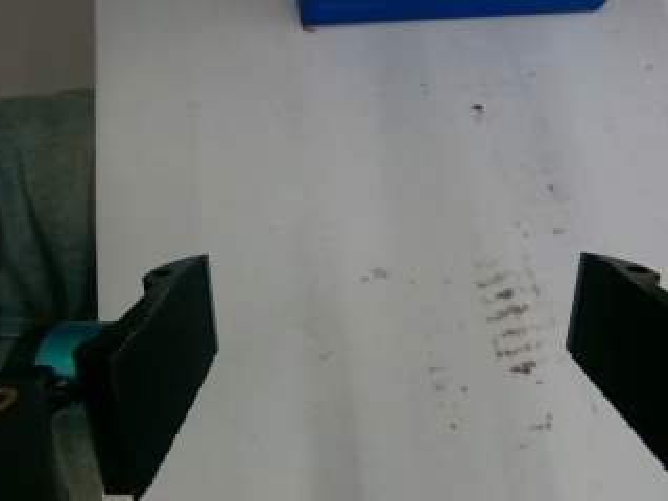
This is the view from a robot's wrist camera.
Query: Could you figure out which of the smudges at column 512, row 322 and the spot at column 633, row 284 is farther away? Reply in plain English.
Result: Of the smudges at column 512, row 322 and the spot at column 633, row 284, the camera is farther from the smudges at column 512, row 322.
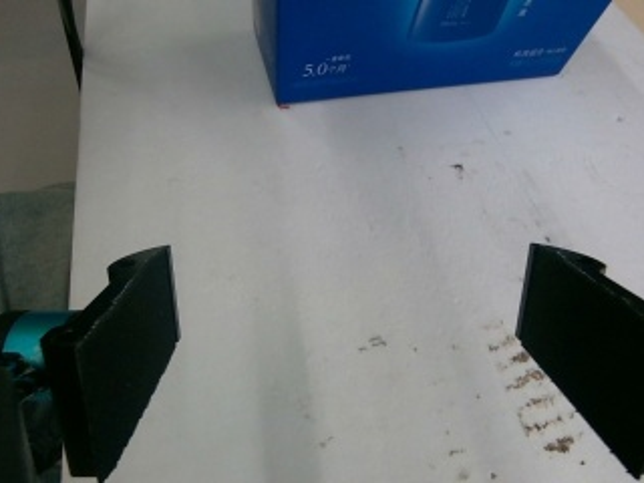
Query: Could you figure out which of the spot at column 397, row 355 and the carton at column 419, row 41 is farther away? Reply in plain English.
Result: Of the spot at column 397, row 355 and the carton at column 419, row 41, the camera is farther from the carton at column 419, row 41.
